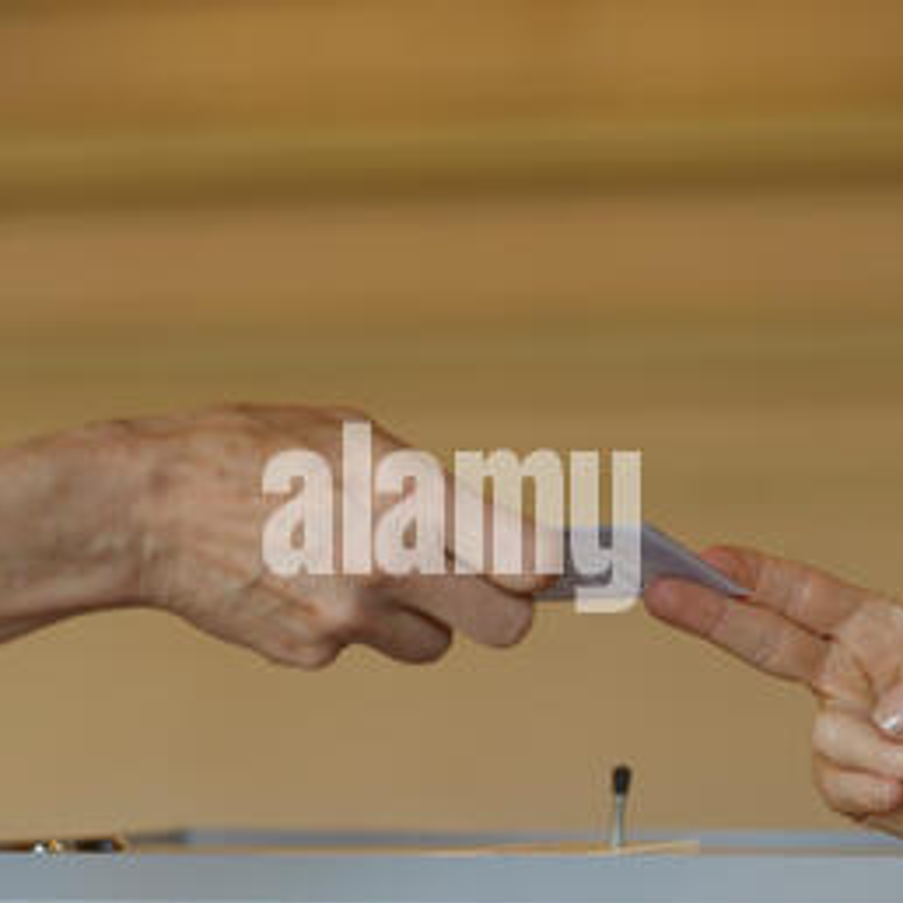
1. Estimate how far from the lens the surface at (873,621) is. (Unit: m) No need to be exact.
about 1.8 meters
2. Estimate how far from the lens the ballot paper @ (631,565) is. (Unit: m) No need to be exact.
about 1.5 meters
3. Estimate how far from the lens the surface at (383,498) is. (Unit: m) No need to be exact.
about 1.5 meters
4. Estimate how far from the lens the surface at (404,596) is. (Unit: m) No need to be exact.
about 1.5 meters
